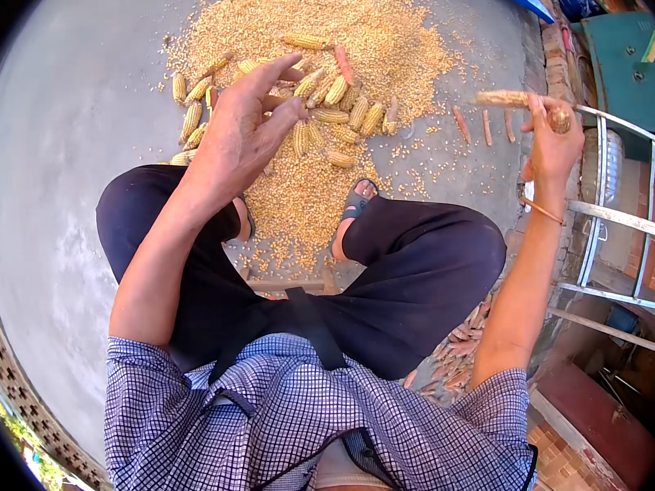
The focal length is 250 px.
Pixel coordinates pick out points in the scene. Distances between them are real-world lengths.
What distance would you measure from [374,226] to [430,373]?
89.5 centimetres

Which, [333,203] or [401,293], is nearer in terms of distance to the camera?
[401,293]

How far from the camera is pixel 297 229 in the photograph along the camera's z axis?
2.407ft

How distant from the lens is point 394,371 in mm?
376

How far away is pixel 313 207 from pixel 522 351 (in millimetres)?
614

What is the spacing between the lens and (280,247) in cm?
74.0

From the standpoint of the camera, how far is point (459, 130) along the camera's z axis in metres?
0.70

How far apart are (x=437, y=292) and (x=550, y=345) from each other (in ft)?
4.93

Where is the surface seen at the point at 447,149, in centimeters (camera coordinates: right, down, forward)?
(39.0, -31.5, 71.7)

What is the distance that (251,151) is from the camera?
16.6 cm

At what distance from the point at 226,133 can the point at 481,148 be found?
2.925 ft

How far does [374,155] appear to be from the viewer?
0.70 metres

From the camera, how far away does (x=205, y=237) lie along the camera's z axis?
0.33 m

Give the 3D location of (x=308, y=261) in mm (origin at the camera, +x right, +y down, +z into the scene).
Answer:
(-58, 47, 764)

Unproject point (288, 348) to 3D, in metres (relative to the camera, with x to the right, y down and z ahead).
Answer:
(-0.055, 0.142, 0.327)

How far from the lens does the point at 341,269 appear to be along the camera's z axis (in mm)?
772

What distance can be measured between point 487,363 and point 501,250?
0.531 feet

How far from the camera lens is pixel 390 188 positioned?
0.73 m

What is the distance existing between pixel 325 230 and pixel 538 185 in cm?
59.1
